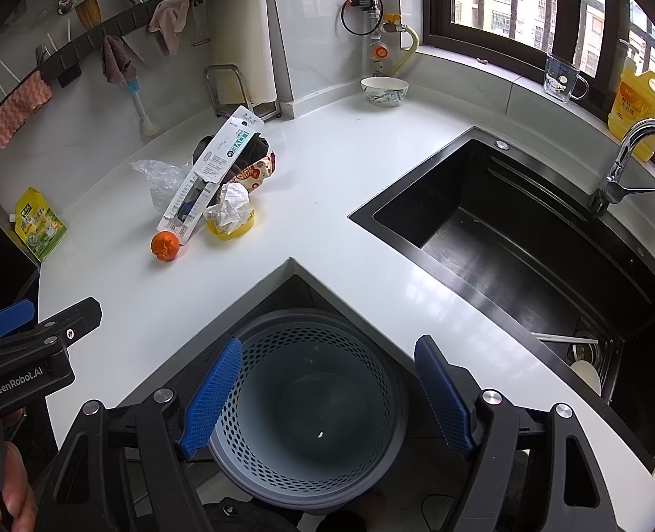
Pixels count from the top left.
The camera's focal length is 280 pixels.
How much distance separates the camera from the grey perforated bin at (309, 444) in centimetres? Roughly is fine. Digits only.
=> 47
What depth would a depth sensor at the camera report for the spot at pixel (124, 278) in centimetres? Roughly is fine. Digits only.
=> 35
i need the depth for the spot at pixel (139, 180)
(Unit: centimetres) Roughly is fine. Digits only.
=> 52
